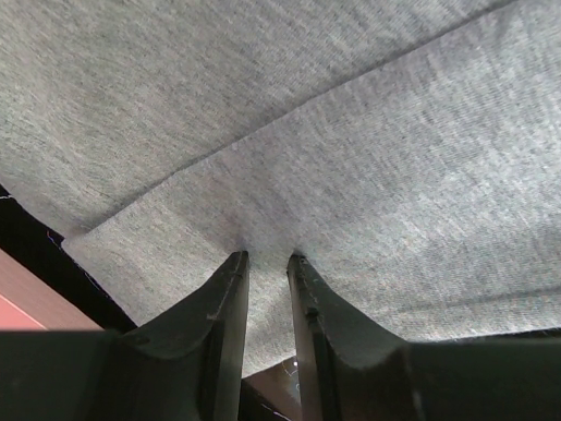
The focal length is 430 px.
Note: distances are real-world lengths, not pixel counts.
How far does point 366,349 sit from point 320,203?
0.190 ft

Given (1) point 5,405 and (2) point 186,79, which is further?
(2) point 186,79

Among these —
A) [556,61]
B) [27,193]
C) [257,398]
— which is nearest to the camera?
[556,61]

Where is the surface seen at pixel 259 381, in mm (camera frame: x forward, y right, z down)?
(229, -11, 92)

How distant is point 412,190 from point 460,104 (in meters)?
0.03

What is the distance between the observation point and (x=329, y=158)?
0.11 meters

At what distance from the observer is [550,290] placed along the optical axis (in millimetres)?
123

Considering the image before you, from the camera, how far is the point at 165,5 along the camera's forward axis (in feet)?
0.33

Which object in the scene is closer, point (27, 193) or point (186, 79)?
point (186, 79)

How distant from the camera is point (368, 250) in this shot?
0.435 ft

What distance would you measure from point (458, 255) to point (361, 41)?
0.225 ft

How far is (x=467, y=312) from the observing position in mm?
137

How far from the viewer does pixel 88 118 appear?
129 millimetres

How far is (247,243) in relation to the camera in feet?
0.47

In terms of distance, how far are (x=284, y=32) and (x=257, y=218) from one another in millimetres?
57

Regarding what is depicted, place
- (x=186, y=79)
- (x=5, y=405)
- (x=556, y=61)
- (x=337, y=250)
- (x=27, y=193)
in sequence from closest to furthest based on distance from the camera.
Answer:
(x=5, y=405) < (x=556, y=61) < (x=186, y=79) < (x=337, y=250) < (x=27, y=193)

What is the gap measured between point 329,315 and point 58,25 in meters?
0.10

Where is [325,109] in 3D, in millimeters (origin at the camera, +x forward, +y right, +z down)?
(105, 11, -25)

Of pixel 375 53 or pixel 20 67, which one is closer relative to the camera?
pixel 375 53

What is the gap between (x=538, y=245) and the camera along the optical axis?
0.12m

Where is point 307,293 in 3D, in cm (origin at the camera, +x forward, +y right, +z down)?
(10.7, 0.7, 2.1)

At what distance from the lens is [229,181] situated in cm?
12.7

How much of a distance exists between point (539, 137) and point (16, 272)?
192 millimetres
